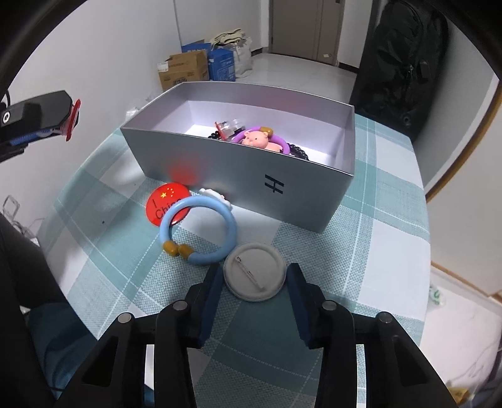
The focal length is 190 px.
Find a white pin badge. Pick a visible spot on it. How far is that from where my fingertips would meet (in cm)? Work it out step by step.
Where the fingertips would meet: pixel (257, 271), depth ≈ 12.9 cm
White pin badge: pixel (255, 271), depth ≈ 12.4 cm
Forward = object depth - fingertip depth = 12.4 - 12.9 = -0.5 cm
Right of the fingertips ≈ -0.1 cm
Down from the fingertips ≈ -0.1 cm
Straight-line distance = √(forward² + right² + down²) = √((-0.5)² + (-0.1)² + (-0.1)²) = 0.5 cm
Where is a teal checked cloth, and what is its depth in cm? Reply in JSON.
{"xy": [376, 251], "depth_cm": 13.0}
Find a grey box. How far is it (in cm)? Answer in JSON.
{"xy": [251, 184], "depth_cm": 12.4}
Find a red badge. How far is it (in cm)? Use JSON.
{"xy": [163, 201], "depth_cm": 15.0}
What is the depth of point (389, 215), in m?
0.147
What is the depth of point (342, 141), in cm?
15.2
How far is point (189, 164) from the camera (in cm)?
13.0
